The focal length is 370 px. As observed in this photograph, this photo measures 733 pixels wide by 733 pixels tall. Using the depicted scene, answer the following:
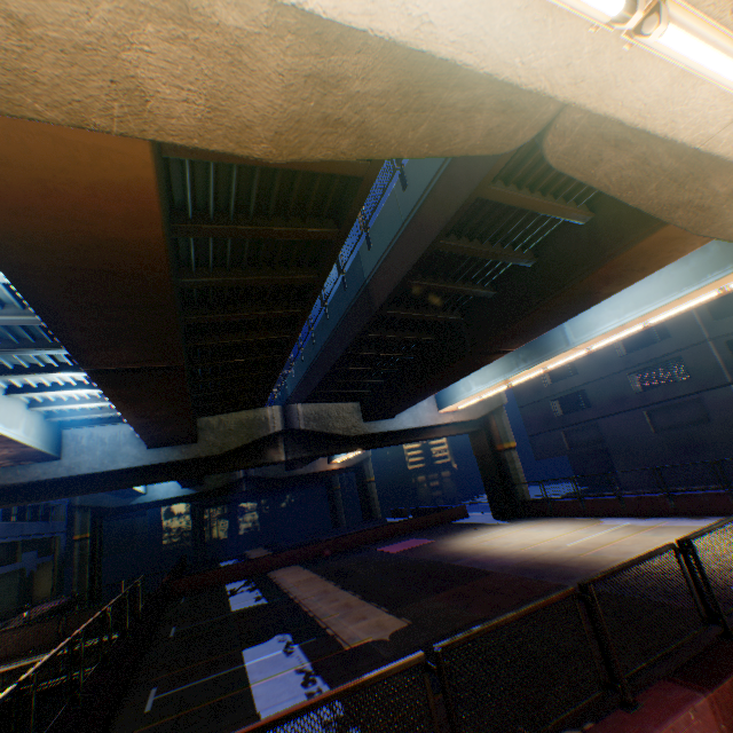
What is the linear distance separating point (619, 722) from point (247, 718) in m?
6.94

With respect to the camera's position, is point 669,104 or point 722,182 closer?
point 669,104

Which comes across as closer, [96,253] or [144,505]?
[96,253]

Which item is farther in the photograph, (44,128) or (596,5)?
(44,128)

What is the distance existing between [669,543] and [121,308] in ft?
32.1

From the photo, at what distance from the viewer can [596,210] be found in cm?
868

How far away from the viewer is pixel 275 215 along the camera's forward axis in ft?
24.6

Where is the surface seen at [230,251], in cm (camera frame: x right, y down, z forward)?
(-294, -250, 795)

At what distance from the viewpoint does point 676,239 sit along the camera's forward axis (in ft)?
26.3

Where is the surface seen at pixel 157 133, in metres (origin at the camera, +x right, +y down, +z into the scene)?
(-1.64, -1.83, 2.88)

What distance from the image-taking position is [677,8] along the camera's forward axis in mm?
2135

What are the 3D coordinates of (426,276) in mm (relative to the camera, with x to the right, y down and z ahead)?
(1775, -2654, 10820)

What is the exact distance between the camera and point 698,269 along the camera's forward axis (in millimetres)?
11328

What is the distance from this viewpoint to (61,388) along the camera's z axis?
12477 millimetres

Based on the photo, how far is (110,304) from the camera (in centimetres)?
625

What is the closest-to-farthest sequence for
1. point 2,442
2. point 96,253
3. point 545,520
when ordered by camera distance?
point 96,253
point 2,442
point 545,520

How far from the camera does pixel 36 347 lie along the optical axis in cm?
965

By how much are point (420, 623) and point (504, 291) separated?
10050 mm

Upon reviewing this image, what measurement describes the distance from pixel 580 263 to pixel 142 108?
31.2ft

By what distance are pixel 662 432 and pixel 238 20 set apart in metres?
33.2

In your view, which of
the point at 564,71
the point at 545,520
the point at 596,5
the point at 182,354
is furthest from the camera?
the point at 545,520

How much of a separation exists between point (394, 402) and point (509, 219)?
37.3ft

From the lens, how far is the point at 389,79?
3.07 metres
